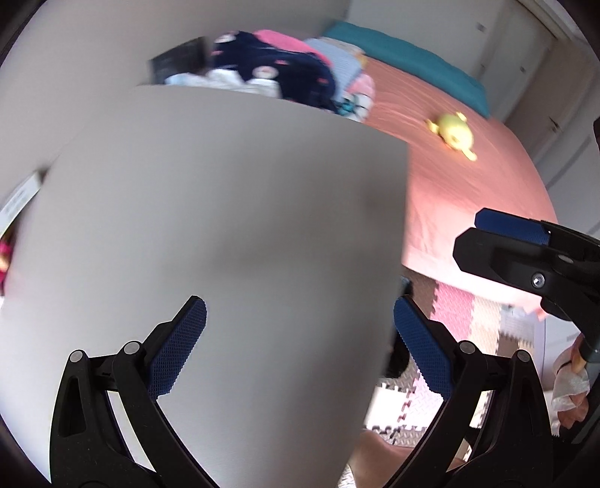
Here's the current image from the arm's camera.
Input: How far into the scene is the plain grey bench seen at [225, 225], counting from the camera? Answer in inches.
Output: I'd estimate 7.0 in.
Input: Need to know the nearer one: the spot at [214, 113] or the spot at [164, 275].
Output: That's the spot at [164, 275].
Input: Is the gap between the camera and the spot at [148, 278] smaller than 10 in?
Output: Yep.
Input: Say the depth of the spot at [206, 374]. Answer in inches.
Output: Estimated at 5.0 in.
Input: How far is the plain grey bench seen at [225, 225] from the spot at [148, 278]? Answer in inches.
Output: 3.0 in
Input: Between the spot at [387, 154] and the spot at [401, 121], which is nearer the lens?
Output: That's the spot at [387, 154].
